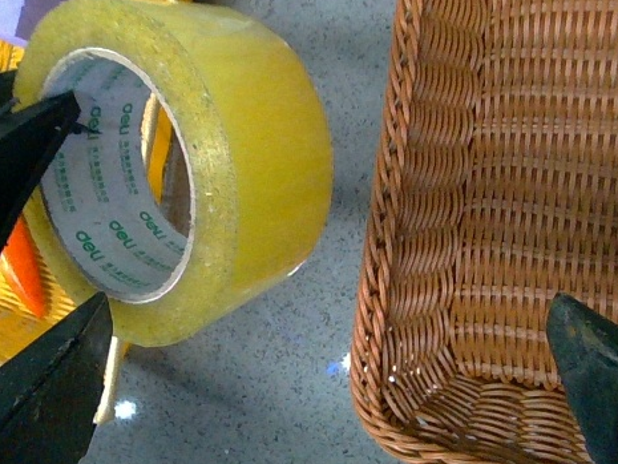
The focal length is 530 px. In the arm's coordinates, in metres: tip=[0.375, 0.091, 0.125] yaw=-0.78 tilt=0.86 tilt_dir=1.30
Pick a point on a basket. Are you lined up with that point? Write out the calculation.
Basket: pixel (537, 156)
Where the gripper would land if lowered vertically: (483, 300)
Error right in the picture ≈ 0.033 m
Error up in the picture ≈ 0.076 m
Picture right, in the arm's axes = (cos(yaw), sin(yaw)) = (cos(-0.78), sin(-0.78)) = (0.711, -0.703)
Picture up, in the arm's axes = (-sin(yaw), cos(yaw)) = (0.703, 0.711)
Move = error right × picture right + error up × picture up = 0.033 × (0.711, -0.703) + 0.076 × (0.703, 0.711) = (0.077, 0.031) m
New position = tip + move = (0.375, 0.091) + (0.077, 0.031) = (0.452, 0.122) m
Length of the move = √(0.077² + 0.031²) = 0.083 m
Lined up (within 0.02 m)? 0.083 ≥ 0.02, so no
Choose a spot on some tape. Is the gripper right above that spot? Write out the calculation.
Tape: pixel (230, 85)
Where the gripper would land if lowered vertically: (483, 300)
Error right in the picture ≈ -0.036 m
Error up in the picture ≈ 0.059 m
Picture right, in the arm's axes = (cos(yaw), sin(yaw)) = (cos(-0.78), sin(-0.78)) = (0.711, -0.703)
Picture up, in the arm's axes = (-sin(yaw), cos(yaw)) = (0.703, 0.711)
Move = error right × picture right + error up × picture up = -0.036 × (0.711, -0.703) + 0.059 × (0.703, 0.711) = (0.016, 0.067) m
New position = tip + move = (0.375, 0.091) + (0.016, 0.067) = (0.391, 0.158) m
Length of the move = √(0.016² + 0.067²) = 0.069 m
Lined up (within 0.02 m)? 0.069 ≥ 0.02, so no
